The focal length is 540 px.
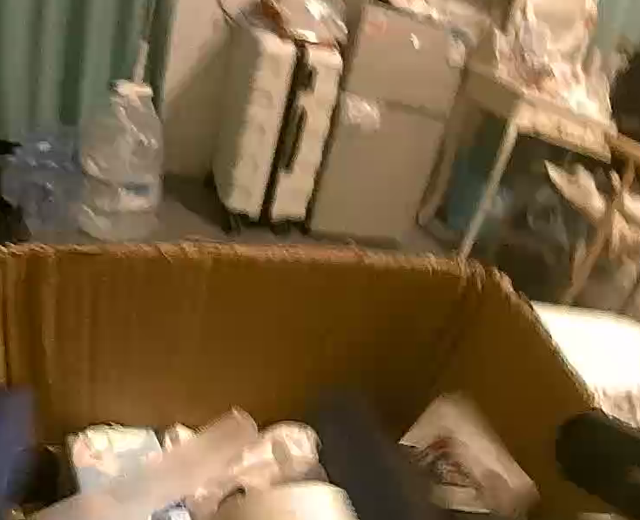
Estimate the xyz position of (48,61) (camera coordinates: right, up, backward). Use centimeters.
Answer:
(-95.4, 73.9, -167.2)

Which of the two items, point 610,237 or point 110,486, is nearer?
point 110,486

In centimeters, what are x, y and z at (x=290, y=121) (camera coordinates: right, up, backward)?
(-7.9, 41.4, -158.0)

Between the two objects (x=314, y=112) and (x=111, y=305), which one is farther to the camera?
(x=314, y=112)

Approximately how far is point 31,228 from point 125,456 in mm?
1384

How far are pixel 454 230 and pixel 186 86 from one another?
3.837 feet

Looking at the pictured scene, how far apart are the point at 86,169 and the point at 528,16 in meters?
1.759

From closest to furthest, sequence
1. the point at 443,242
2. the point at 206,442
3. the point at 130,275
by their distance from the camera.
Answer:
the point at 130,275, the point at 206,442, the point at 443,242

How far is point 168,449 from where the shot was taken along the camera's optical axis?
0.882 ft

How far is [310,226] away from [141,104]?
708 mm

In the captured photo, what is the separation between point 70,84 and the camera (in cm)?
174.5

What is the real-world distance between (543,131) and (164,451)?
184.9 cm

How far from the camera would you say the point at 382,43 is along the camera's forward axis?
154.4 centimetres

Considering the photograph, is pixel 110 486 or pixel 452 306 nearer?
pixel 110 486

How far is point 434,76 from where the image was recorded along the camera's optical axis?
5.447ft

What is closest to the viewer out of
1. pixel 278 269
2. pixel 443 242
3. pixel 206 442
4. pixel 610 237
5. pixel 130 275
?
pixel 130 275

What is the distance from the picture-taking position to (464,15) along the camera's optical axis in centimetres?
192.2

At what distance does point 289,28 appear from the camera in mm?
1476

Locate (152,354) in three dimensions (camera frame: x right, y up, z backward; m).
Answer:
(-0.080, -0.047, -0.249)

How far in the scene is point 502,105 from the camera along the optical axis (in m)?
1.787

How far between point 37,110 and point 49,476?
6.301ft

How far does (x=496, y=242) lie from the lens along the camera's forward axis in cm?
188.4

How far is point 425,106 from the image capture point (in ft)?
5.586
